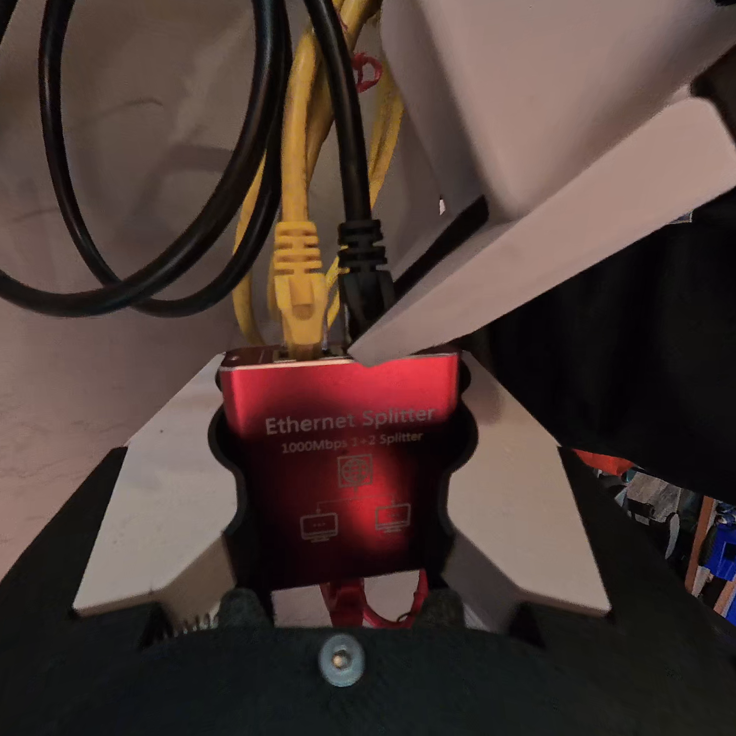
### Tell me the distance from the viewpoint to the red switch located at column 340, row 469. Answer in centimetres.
approximately 9.4 cm

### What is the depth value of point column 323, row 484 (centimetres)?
approximately 9.4 cm

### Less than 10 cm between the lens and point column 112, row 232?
no

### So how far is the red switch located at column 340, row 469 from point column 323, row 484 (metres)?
approximately 0.006 m

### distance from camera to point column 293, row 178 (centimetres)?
approximately 9.0 cm

